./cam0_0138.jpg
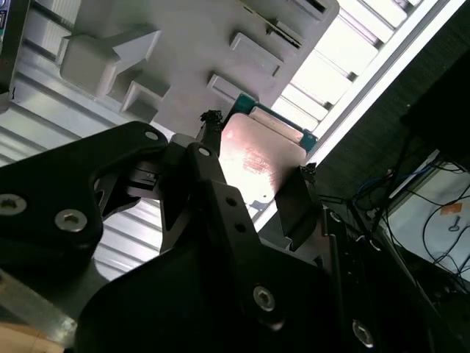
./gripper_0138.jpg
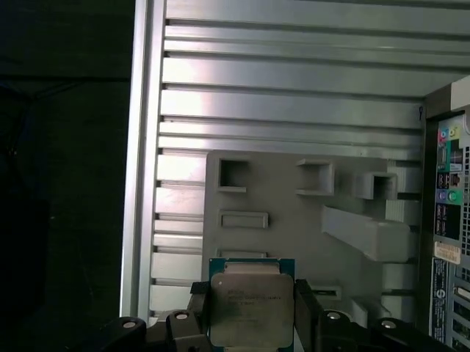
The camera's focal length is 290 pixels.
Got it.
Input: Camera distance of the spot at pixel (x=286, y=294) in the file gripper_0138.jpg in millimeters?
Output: About 150 mm.
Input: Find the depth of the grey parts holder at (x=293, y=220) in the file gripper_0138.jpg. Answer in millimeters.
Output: About 348 mm.
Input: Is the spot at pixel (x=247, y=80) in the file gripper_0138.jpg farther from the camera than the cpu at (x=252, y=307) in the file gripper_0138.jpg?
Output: Yes.
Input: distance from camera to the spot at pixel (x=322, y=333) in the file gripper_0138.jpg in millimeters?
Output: About 99 mm.
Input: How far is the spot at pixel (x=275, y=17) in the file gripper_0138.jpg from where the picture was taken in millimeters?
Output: About 357 mm.
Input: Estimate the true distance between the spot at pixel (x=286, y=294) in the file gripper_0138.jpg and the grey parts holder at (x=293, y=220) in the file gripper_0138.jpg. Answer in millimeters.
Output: About 204 mm.
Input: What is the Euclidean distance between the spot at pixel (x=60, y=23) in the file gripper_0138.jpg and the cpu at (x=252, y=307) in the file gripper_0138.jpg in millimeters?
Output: About 1465 mm.
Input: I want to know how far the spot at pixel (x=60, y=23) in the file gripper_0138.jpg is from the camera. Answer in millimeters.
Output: About 1199 mm.
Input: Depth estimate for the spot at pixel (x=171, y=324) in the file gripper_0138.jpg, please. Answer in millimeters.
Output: About 103 mm.
